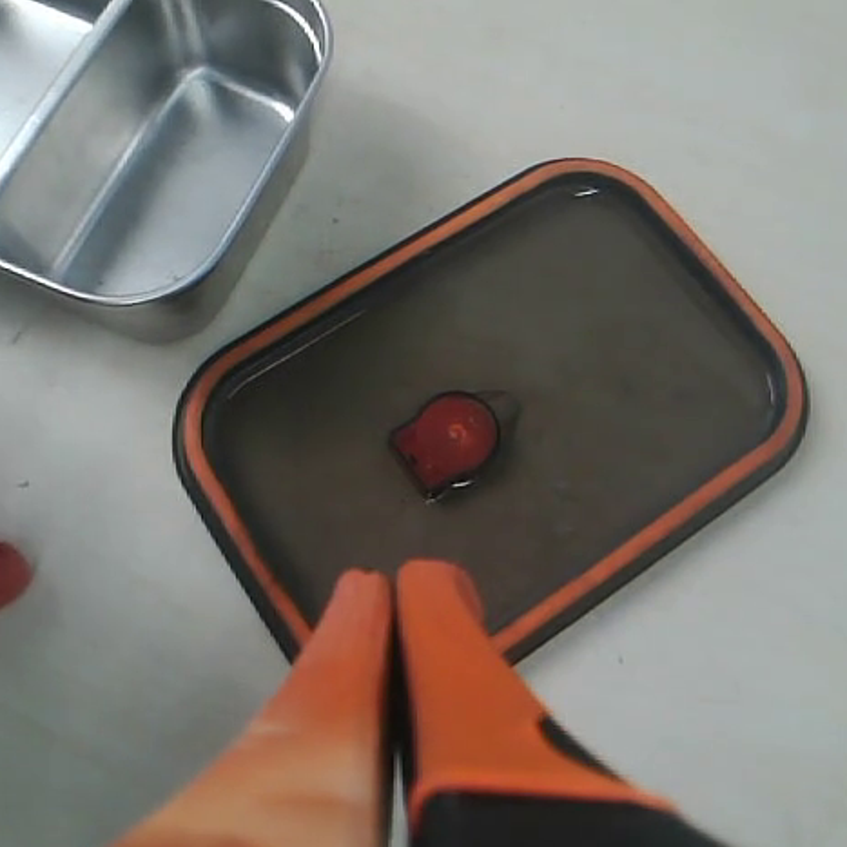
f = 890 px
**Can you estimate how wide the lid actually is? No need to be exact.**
about 16 cm

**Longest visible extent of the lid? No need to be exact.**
about 22 cm

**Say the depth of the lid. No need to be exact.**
about 35 cm

